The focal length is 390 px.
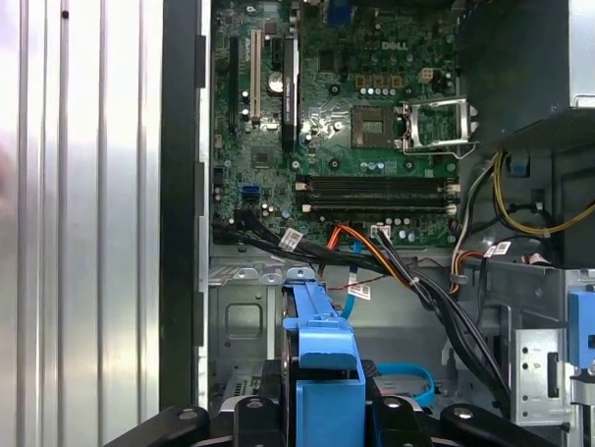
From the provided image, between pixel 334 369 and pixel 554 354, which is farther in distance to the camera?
pixel 554 354

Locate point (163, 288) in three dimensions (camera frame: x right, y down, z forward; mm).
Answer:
(-76, 37, 219)

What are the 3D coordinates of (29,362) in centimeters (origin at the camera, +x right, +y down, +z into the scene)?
(-26.7, 13.9, 37.9)

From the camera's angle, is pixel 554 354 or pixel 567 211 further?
pixel 567 211

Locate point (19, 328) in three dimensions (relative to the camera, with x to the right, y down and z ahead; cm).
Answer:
(-27.8, 10.5, 37.9)

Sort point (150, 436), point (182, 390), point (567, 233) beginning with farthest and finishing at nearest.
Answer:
point (567, 233) → point (182, 390) → point (150, 436)

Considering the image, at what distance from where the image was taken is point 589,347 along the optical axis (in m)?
0.24

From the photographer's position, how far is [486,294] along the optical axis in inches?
13.35

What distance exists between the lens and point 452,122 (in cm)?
39.5

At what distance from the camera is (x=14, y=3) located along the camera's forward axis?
39.4 cm

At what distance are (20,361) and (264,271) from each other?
306 millimetres

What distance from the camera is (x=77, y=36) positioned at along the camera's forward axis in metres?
0.40

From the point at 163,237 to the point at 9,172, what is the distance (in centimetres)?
27.9

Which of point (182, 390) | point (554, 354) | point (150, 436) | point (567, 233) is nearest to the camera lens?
point (150, 436)

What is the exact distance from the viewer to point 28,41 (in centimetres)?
39.3

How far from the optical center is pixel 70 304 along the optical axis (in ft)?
1.26

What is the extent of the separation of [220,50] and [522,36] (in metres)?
0.27

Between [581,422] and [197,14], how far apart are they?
347mm

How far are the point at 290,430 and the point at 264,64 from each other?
34.7cm

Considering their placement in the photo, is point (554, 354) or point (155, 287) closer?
point (554, 354)

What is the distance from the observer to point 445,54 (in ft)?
1.31

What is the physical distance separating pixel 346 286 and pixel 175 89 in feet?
0.67

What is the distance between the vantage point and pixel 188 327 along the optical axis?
22.0cm
